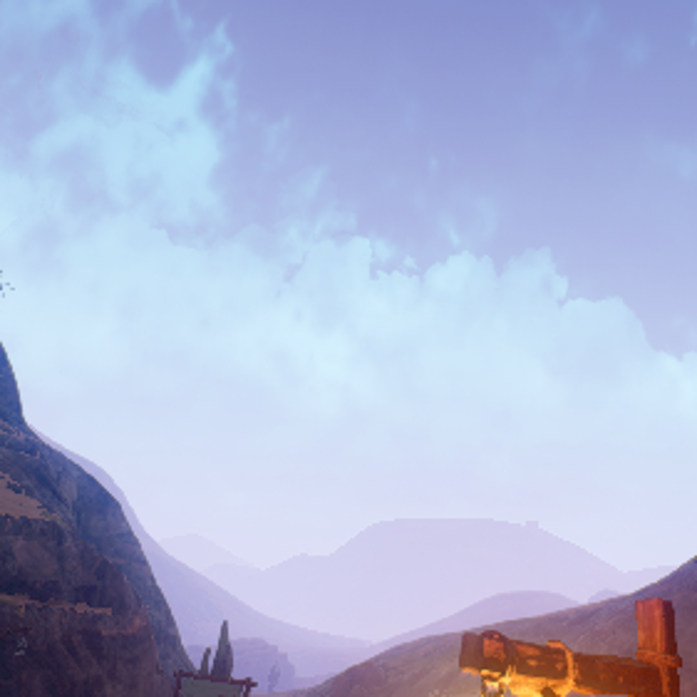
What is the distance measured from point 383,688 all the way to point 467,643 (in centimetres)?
5979

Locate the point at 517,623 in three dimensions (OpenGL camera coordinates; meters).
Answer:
(13.58, -20.43, -67.43)

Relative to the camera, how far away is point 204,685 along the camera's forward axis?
30738 millimetres

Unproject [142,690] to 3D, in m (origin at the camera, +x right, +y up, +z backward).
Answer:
(-7.95, -12.81, -35.48)

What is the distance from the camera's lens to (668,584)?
46231 millimetres

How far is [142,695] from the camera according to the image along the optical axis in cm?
3535

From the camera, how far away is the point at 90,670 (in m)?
32.7

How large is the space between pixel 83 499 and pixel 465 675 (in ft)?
86.8

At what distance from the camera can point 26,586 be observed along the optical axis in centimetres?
3436

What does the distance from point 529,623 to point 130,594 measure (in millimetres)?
38754

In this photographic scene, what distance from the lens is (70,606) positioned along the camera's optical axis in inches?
1334

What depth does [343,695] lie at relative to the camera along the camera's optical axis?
197 feet

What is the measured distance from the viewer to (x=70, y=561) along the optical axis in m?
37.0

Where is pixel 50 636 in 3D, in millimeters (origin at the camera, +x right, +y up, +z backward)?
(-10389, -9562, -31572)

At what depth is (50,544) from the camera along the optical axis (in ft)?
120
